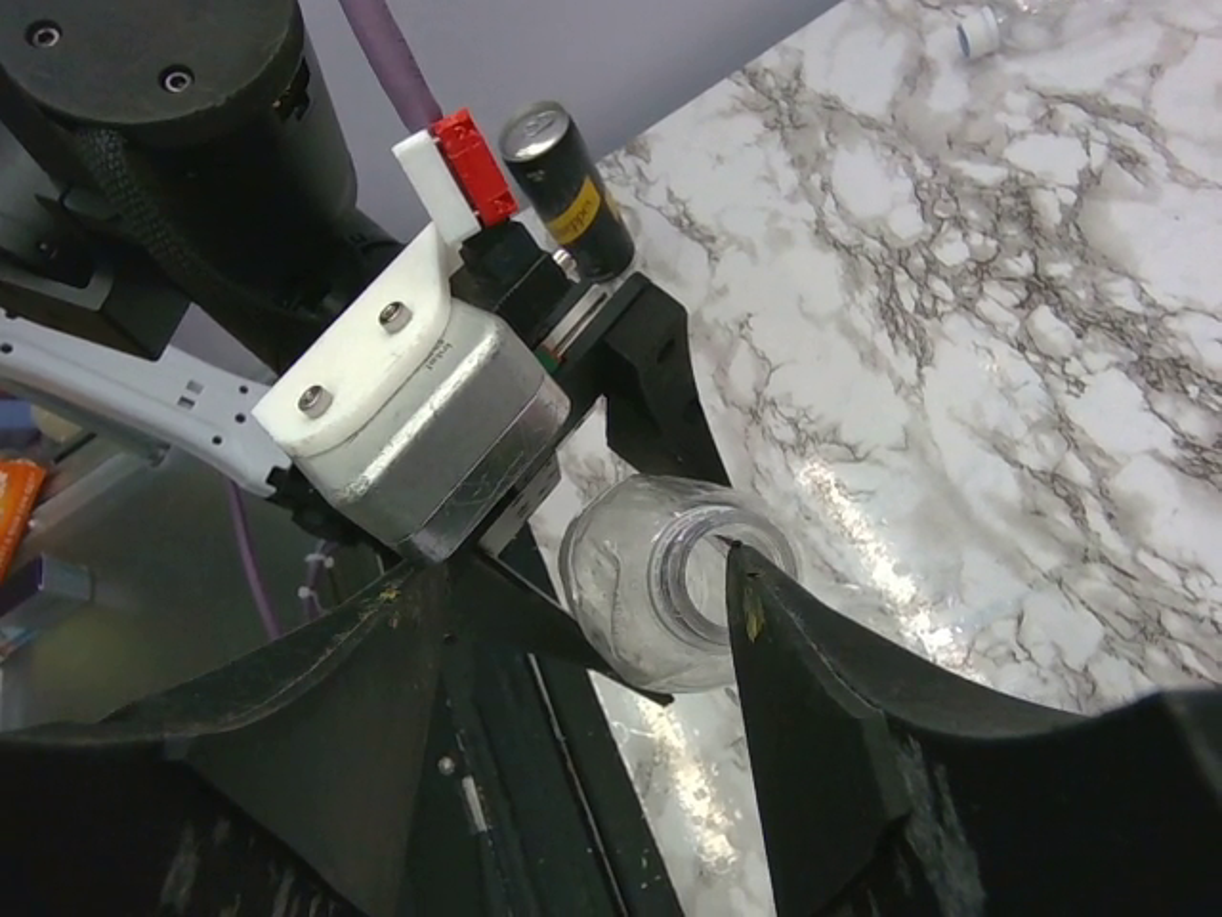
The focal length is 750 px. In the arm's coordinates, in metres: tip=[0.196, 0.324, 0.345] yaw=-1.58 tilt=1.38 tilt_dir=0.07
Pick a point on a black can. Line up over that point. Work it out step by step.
Black can: pixel (545, 153)
Going straight down, the gripper lands at: (640, 607)
Offset right in the image ≈ -0.110 m
Offset up in the image ≈ 0.370 m
Image right, in the arm's axes = (cos(yaw), sin(yaw)) = (cos(-1.58), sin(-1.58)) = (-0.009, -1.000)
Image up, in the arm's axes = (-sin(yaw), cos(yaw)) = (1.000, -0.009)
Move = offset right × image right + offset up × image up = -0.110 × (-0.009, -1.000) + 0.370 × (1.000, -0.009) = (0.371, 0.107) m
New position = tip + move = (0.196, 0.324) + (0.371, 0.107) = (0.567, 0.431) m
Distance to move = √(0.371² + 0.107²) = 0.386 m
Lined up before the move (within 0.02 m)? 0.386 ≥ 0.02, so no
